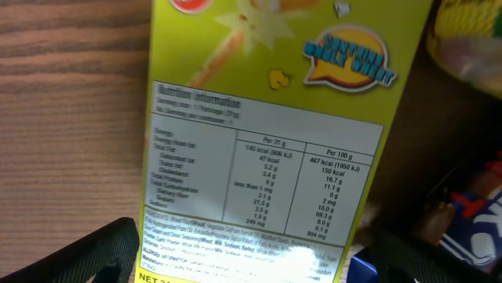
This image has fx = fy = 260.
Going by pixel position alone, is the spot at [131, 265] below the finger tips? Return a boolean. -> True
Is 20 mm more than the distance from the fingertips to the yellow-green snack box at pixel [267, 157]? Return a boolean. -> False
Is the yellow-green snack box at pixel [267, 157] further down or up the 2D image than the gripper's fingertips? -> Up
